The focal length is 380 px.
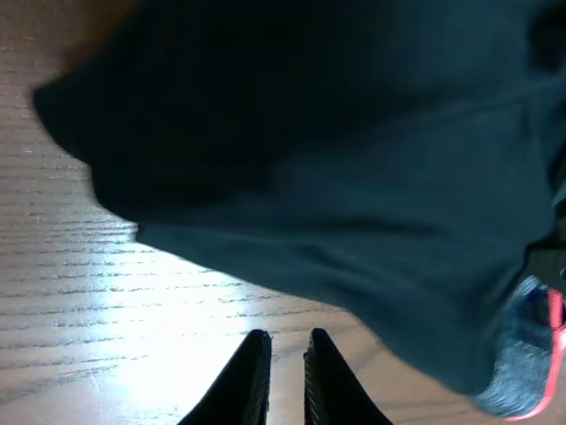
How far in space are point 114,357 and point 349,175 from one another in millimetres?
134

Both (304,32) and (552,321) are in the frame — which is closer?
(304,32)

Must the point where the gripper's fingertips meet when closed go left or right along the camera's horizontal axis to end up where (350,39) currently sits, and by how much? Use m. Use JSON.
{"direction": "right", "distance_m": 0.028}

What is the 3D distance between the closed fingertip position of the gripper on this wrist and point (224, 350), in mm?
105

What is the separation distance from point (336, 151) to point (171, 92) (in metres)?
0.070

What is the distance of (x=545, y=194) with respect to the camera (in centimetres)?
19.4

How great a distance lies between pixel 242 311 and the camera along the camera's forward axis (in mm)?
186

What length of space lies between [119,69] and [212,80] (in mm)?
33

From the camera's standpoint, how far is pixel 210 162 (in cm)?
15.5

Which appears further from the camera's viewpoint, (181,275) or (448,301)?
(448,301)

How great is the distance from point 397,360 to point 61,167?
206 mm

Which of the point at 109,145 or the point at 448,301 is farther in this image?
the point at 448,301

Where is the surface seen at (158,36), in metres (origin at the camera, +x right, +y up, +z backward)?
(-0.044, 0.062, -0.134)

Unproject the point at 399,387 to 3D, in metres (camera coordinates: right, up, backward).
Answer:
(0.073, -0.110, -0.240)

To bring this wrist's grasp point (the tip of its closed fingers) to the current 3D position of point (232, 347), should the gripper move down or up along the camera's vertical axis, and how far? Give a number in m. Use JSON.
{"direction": "down", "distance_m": 0.034}

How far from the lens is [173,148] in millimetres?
150

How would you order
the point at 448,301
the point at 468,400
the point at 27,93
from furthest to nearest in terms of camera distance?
the point at 468,400 > the point at 448,301 > the point at 27,93

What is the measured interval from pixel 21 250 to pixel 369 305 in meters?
0.161

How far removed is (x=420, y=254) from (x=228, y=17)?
13.9cm

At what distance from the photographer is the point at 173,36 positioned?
135 millimetres

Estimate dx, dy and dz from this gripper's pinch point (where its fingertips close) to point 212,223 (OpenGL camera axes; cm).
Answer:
(-2.8, 2.9, -6.4)

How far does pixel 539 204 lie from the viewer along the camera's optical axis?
19.4 centimetres

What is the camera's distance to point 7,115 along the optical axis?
130 mm

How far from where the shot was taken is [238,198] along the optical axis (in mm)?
158

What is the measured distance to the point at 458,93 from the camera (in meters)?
0.172

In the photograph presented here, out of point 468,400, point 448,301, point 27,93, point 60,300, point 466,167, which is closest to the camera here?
point 27,93

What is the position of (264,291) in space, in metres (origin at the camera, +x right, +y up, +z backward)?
(-0.009, -0.038, -0.186)
